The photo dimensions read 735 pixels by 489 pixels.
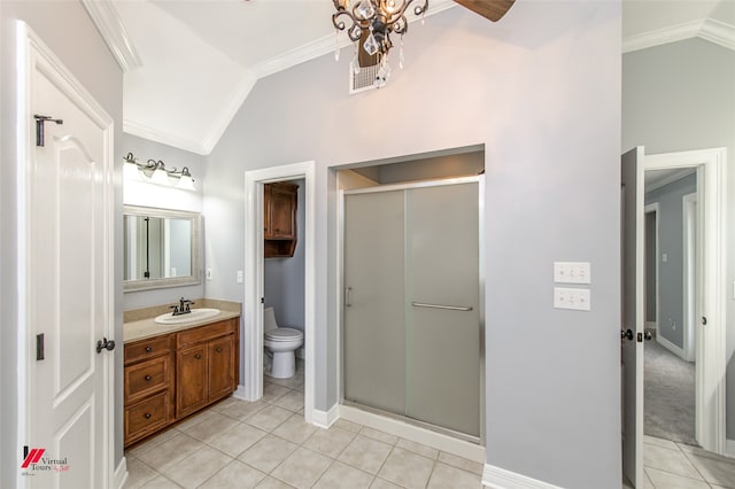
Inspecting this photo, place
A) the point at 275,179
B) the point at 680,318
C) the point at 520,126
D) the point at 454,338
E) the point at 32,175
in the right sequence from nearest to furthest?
the point at 32,175 < the point at 520,126 < the point at 454,338 < the point at 275,179 < the point at 680,318

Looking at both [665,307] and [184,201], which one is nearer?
[184,201]

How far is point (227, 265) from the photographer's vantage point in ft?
9.75

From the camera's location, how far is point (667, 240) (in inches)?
171

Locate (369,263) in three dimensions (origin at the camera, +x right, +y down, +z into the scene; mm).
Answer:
(15, 162, 2502)

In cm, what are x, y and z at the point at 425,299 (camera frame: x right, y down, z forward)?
(45, 42, 226)

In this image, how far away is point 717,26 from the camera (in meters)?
1.92

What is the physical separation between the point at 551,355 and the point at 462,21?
7.08ft

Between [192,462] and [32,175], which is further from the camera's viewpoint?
[192,462]

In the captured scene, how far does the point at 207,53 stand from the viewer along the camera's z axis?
2465 mm

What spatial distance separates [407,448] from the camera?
2.15 m

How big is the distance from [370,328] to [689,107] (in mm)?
2806

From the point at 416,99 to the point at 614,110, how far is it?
3.73 ft

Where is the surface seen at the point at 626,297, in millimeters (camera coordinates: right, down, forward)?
(1563, 322, 1762)

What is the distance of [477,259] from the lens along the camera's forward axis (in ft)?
6.76

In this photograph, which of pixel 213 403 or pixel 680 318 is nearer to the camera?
pixel 213 403

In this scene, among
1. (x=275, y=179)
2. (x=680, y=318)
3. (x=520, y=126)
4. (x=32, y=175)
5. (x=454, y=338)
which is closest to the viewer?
(x=32, y=175)

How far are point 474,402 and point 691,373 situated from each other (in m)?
3.25

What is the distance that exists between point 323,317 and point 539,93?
7.04ft

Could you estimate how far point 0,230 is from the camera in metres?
0.89

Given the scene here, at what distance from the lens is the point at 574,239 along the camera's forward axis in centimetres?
164

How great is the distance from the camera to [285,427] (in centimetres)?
238

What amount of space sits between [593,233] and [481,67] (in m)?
1.21
